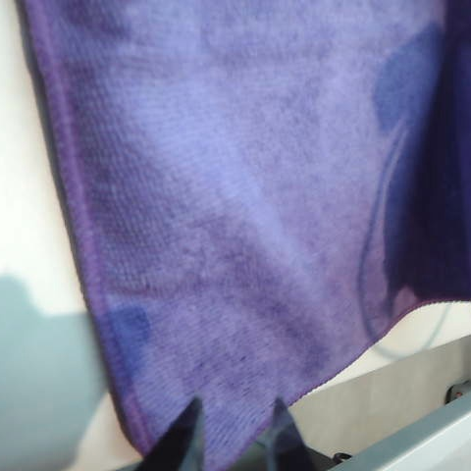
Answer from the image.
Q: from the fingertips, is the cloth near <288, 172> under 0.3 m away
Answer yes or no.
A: yes
